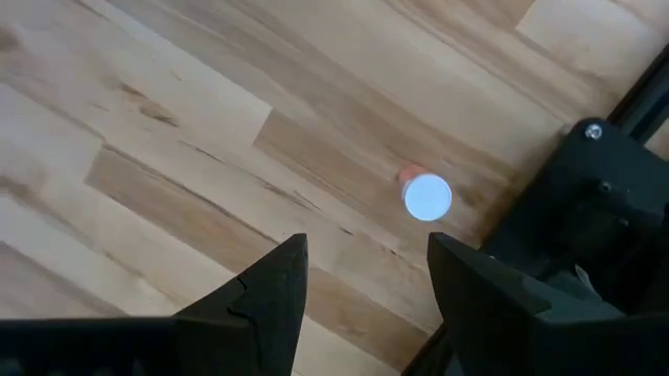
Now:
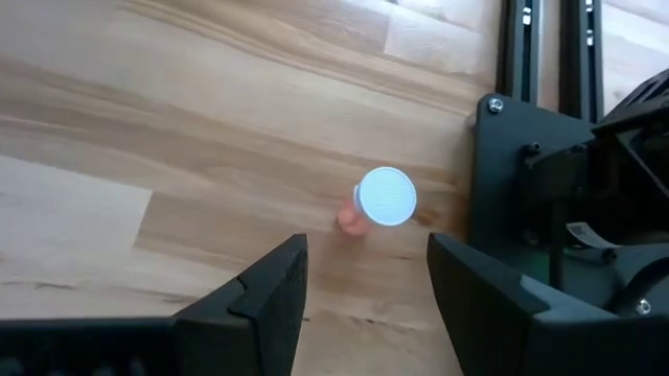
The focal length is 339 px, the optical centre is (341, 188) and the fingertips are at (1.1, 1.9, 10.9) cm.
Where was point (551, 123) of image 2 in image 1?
[647, 171]
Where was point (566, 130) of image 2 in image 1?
[659, 185]
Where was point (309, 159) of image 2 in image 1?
[398, 119]
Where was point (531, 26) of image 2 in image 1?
out of view
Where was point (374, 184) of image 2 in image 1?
[420, 188]
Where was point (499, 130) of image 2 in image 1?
[582, 155]
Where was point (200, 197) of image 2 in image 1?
[304, 124]
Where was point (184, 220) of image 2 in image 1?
[289, 137]
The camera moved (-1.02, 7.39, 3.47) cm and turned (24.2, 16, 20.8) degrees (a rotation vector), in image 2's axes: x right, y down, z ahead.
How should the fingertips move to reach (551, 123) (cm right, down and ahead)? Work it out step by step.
Match in image 1: (647, 171)
Lens distortion: small
With the camera's turn undone = (647, 171) rotated by (-24.2, -16, -20.8) degrees = (512, 230)
Parallax in y = 230 − 123 = 107 px
Pixels from centre = 230 − 188 = 42 px
Depth = (focal length × move down − pixels from centre × move ahead) ÷ parallax = (339 × 7.39 − 42 × 3.47) ÷ 107 = (2505.21 − 145.74) ÷ 107 = 2359.47 ÷ 107 = 22.1 cm
Right of the camera = (x − centre x) × depth ÷ focal length = (551 − 341) × 22.1 ÷ 339 = 13.7 cm
Down from the camera = (y − centre y) × depth ÷ focal length = (123 − 188) × 22.1 ÷ 339 = -4.2 cm
Offset = (right, down, depth) − fingertips = (13.7, -4.2, 22.1) − (1.1, 1.9, 10.9) = (12.6, -6.1, 11.2) cm
Between the fingers? no
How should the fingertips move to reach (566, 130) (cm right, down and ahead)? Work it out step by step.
Match in image 1: (659, 185)
Lens distortion: small
With the camera's turn undone = (659, 185) rotated by (-24.2, -16, -20.8) degrees = (526, 237)
Parallax in y = 237 − 130 = 107 px
Pixels from centre = 237 − 188 = 49 px
Depth = (focal length × move down − pixels from centre × move ahead) ÷ parallax = (339 × 7.39 − 49 × 3.47) ÷ 107 = (2505.21 − 170.03) ÷ 107 = 2335.18 ÷ 107 = 21.8 cm
Right of the camera ≈ 14.6 cm
Down from the camera ≈ -3.8 cm
Offset = (right, down, depth) − fingertips = (14.6, -3.8, 21.8) − (1.1, 1.9, 10.9) = (13.5, -5.7, 10.9) cm
Between the fingers? no
